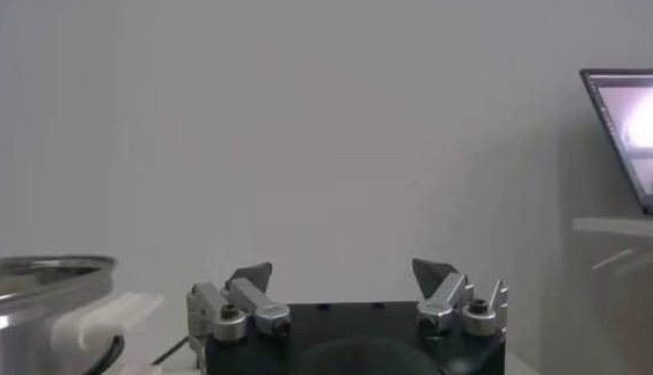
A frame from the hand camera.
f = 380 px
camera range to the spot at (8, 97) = 64.9 cm.
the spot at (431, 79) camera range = 65.0 cm.
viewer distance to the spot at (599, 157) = 65.2 cm.
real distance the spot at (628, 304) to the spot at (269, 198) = 63.6 cm.
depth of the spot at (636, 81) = 59.5 cm.
